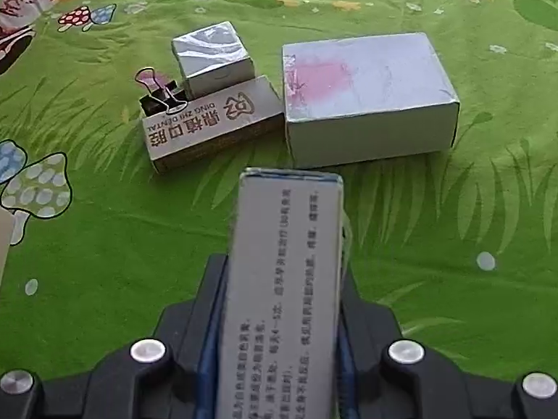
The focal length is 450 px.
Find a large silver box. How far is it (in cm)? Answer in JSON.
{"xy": [366, 104], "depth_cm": 21.6}
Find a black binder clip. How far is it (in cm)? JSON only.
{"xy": [160, 98], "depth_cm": 26.3}
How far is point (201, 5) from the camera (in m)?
0.36
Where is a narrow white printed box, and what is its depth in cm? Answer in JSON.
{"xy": [282, 330], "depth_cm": 8.4}
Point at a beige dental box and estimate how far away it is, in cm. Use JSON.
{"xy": [211, 130], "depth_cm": 24.3}
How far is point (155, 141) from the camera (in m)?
0.24
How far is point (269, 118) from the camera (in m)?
0.25
